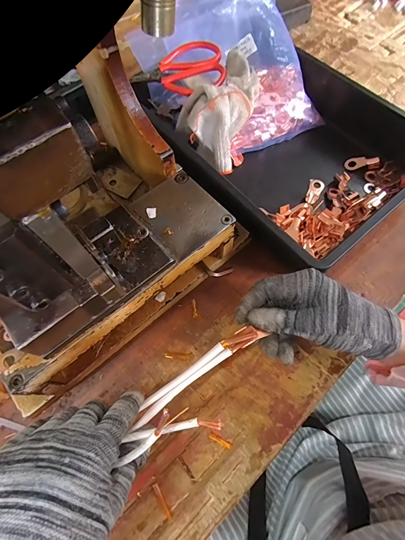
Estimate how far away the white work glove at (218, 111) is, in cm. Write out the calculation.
Opposite edges: (238, 50), (200, 155)
True size parallel to the image plane ≈ 14.4 cm
Apparent size = sqrt((238 - 200)^2 + (155 - 50)^2) = 112 px
Focal length ≈ 290 px
Distance from the camera = focal length * true size / apparent size = 290 * 14.4 / 112 = 37.3 cm
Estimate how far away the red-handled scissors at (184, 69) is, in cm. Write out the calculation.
Opposite edges: (130, 81), (221, 50)
True size parallel to the image plane ≈ 13.1 cm
Apparent size = sqrt((221 - 130)^2 + (81 - 50)^2) = 96 px
Distance from the camera = focal length * true size / apparent size = 290 * 13.1 / 96 = 39.6 cm
